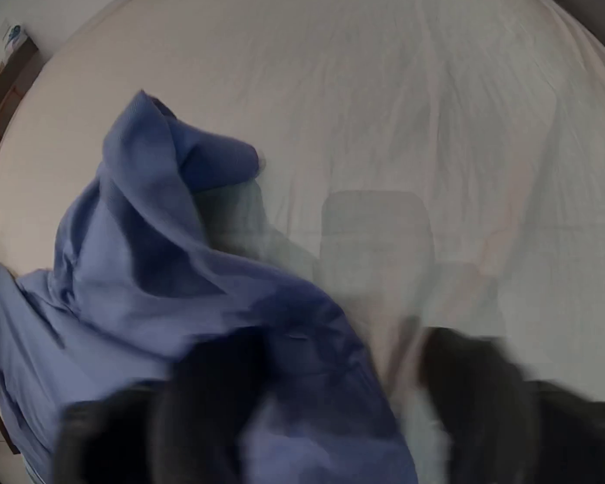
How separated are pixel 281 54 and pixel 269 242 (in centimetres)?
14.8

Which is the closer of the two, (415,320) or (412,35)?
(415,320)

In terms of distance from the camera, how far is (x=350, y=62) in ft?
0.467

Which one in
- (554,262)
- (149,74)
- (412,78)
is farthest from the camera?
(149,74)

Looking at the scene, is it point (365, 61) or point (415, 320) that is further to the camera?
point (365, 61)

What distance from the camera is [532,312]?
0.087 metres

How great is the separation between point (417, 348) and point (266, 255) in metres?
0.083

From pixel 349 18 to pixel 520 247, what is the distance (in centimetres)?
23.3

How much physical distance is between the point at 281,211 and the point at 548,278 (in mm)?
154

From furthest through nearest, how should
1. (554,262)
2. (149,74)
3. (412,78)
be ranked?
(149,74) > (412,78) > (554,262)

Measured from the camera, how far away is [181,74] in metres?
0.171

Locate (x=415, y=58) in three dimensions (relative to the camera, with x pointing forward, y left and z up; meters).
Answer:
(0.136, -0.079, 0.138)

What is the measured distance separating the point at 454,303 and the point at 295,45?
210mm

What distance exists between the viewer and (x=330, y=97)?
13.6 cm

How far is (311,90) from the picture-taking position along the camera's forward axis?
5.50 inches

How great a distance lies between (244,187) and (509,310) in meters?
0.154

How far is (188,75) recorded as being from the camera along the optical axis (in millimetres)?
168

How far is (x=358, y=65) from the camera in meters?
0.140

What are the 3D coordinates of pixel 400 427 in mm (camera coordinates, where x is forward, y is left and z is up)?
(89, -41, -89)

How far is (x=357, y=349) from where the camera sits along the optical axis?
0.100 m

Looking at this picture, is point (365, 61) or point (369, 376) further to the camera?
point (365, 61)

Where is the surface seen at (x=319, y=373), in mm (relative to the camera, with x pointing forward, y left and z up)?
(99, -6, -57)

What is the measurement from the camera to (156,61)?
19.0 centimetres
